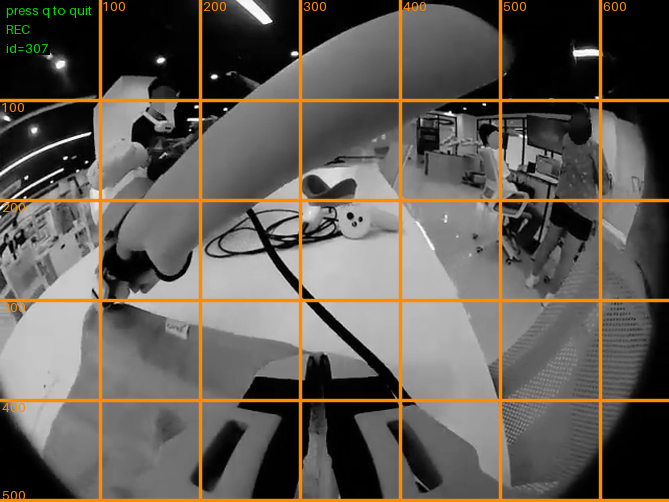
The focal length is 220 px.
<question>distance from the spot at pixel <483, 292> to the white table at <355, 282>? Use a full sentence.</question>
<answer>As the crow flies, the spot at pixel <483, 292> to the white table at <355, 282> is 168.3 cm.</answer>
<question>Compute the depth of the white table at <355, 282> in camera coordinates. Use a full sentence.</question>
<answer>The range from the camera to the white table at <355, 282> is 31.5 cm.</answer>
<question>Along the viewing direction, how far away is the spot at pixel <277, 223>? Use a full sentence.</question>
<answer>Relative to the camera, the spot at pixel <277, 223> sits at a depth of 53.6 cm.</answer>
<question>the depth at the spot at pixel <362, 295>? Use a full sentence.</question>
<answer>Judging by eye, the spot at pixel <362, 295> is 29.0 cm from the camera.</answer>
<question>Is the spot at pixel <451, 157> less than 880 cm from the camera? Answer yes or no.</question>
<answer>Yes.</answer>
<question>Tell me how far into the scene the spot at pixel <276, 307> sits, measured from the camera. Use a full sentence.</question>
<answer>The spot at pixel <276, 307> appears at a camera distance of 27.5 cm.</answer>
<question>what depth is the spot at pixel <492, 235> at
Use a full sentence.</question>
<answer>Judging by eye, the spot at pixel <492, 235> is 225.6 cm from the camera.</answer>
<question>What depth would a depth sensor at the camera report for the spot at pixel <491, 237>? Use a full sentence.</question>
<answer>The spot at pixel <491, 237> is at a depth of 221.3 cm.</answer>
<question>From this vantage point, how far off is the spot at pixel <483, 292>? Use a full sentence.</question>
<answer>The z-distance from the camera to the spot at pixel <483, 292> is 144.6 cm.</answer>
